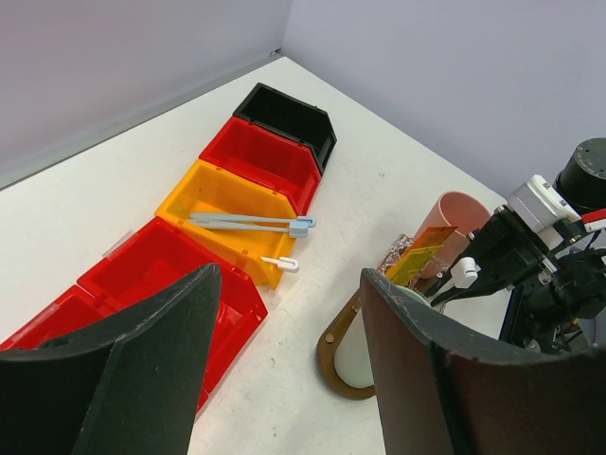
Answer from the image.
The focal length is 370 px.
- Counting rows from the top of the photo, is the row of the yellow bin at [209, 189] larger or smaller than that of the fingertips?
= smaller
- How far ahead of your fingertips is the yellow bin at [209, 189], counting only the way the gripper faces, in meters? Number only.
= 0.324
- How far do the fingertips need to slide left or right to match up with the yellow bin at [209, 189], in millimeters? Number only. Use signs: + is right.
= -138
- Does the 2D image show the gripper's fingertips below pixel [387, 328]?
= no
